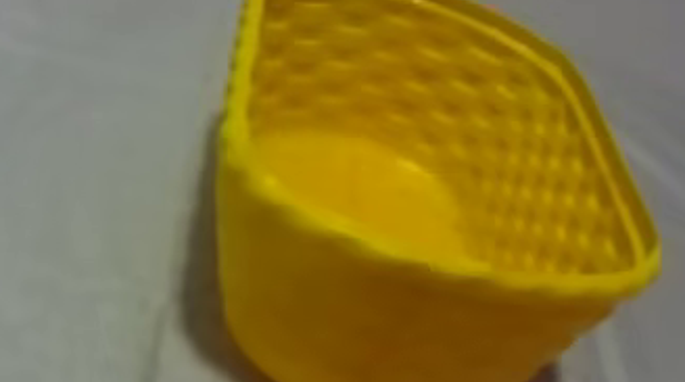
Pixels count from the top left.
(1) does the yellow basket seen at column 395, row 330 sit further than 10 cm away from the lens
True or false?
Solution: True
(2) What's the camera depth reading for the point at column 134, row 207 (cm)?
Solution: 38.4
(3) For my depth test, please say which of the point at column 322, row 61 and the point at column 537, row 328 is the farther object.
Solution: point at column 322, row 61
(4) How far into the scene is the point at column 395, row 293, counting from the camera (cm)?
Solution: 26.7
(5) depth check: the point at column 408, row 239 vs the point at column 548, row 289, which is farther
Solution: point at column 408, row 239
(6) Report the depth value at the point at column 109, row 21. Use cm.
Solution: 50.1
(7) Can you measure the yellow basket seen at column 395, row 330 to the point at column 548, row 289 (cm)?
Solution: 5.5
